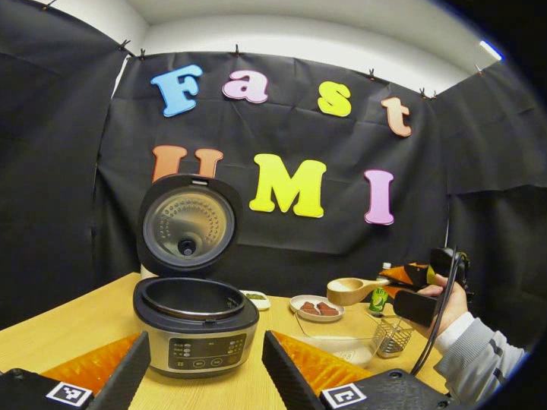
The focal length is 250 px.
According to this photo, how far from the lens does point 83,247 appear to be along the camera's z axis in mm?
783

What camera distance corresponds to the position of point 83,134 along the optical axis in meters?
0.751

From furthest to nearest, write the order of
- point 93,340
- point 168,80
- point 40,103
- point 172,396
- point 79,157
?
point 168,80 → point 79,157 → point 40,103 → point 93,340 → point 172,396

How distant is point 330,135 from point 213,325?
3.313 ft

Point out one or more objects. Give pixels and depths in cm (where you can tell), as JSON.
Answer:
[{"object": "rice cooker", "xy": [196, 327], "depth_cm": 27.2}, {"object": "wooden spoon", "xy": [351, 289]}, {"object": "holder", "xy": [390, 335]}]

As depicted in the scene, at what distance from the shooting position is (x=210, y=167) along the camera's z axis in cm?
96.8

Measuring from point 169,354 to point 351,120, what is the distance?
1.219 meters

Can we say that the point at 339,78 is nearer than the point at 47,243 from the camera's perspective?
No

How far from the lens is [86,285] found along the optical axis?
0.780 meters

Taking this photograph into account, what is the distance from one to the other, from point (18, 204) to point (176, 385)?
83.2cm

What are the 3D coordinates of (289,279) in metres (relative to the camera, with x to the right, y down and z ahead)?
(0.076, 0.352, 0.980)

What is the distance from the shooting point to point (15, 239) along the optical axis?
46.0cm

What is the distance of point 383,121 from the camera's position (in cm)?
111.1

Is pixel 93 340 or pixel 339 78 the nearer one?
pixel 93 340

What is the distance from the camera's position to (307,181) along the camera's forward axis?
102.9 centimetres

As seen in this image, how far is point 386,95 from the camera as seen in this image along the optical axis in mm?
1138

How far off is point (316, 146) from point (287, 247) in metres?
0.517

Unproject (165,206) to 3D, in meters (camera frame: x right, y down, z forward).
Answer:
(-0.199, 0.000, 0.418)
